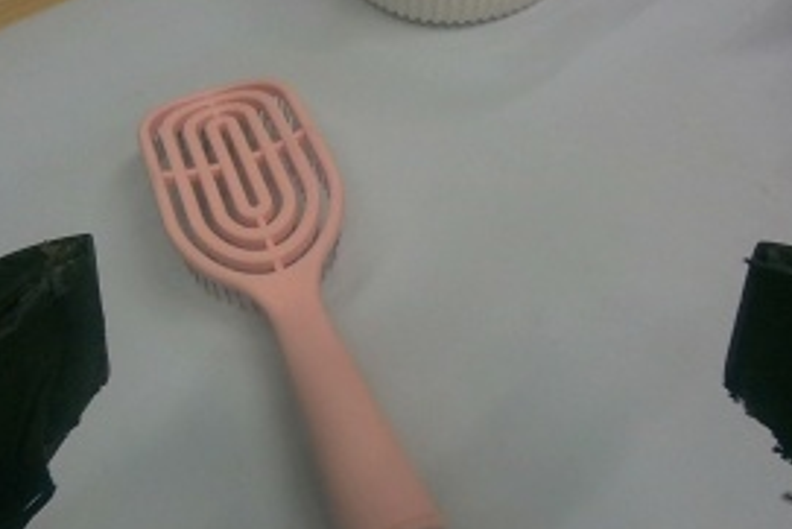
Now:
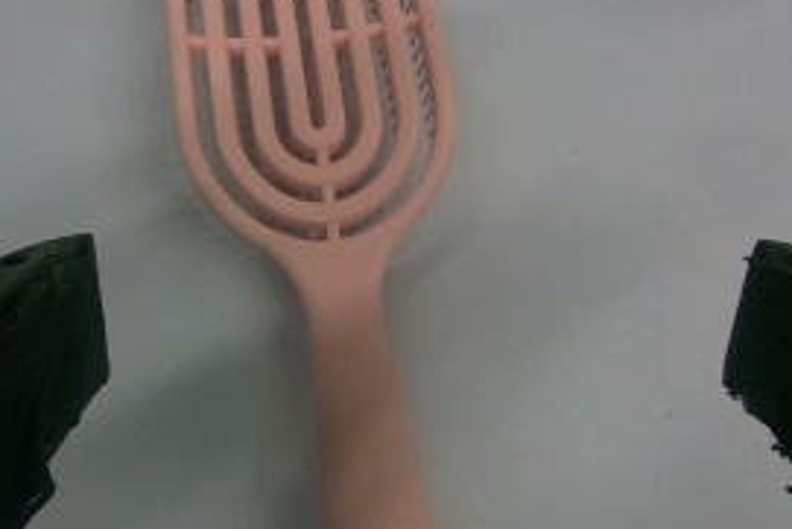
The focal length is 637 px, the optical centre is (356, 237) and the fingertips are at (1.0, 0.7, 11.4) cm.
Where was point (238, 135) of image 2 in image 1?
[203, 220]
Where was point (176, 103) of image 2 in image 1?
[161, 211]
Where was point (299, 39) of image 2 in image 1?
[232, 161]
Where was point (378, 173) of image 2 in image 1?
[299, 224]
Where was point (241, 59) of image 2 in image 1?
[197, 180]
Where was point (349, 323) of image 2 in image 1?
[301, 315]
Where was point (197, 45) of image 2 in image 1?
[168, 176]
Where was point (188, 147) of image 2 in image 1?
[172, 230]
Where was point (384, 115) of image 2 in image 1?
[296, 192]
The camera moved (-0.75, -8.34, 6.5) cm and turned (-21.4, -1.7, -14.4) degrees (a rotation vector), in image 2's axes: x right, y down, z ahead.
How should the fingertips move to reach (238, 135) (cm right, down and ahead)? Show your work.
In image 1: (203, 220)
Lens distortion: small
Without the rotation = (203, 220) rotated by (21.4, 1.7, 14.4) degrees = (251, -69)
Parallax in y = -69 - 135 = -204 px
Pixels from centre = -69 - 237 = -306 px
Depth = (focal length * move down - pixels from centre * move ahead) / parallax = (637 * (-8.34) - (-306) * 6.5) / (-204) = (-5312.58 - (-1989)) / (-204) = -3323.58 / (-204) = 16.3 cm
Right of the camera = (x - centre x) * depth / focal length = (238 - 356) * 16.3 / 637 = -3.0 cm
Down from the camera = (y - centre y) * depth / focal length = (135 - 237) * 16.3 / 637 = -2.6 cm
Offset = (right, down, depth) - fingertips = (-3.0, -2.6, 16.3) - (1.0, 0.7, 11.4) = (-4.0, -3.3, 4.9) cm
Between the fingers? no
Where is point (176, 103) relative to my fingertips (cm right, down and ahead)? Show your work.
In image 1: (161, 211)
Lens distortion: small
Without the rotation = (161, 211) rotated by (21.4, 1.7, 14.4) degrees = (208, -92)
Parallax in y = -92 - 103 = -195 px
Pixels from centre = -92 - 237 = -329 px
Depth = (focal length * move down - pixels from centre * move ahead) / parallax = (637 * (-8.34) - (-329) * 6.5) / (-195) = (-5312.58 - (-2138.5)) / (-195) = -3174.08 / (-195) = 16.3 cm
Right of the camera = (x - centre x) * depth / focal length = (176 - 356) * 16.3 / 637 = -4.6 cm
Down from the camera = (y - centre y) * depth / focal length = (103 - 237) * 16.3 / 637 = -3.4 cm
Offset = (right, down, depth) - fingertips = (-4.6, -3.4, 16.3) - (1.0, 0.7, 11.4) = (-5.6, -4.1, 4.9) cm
Between the fingers? no
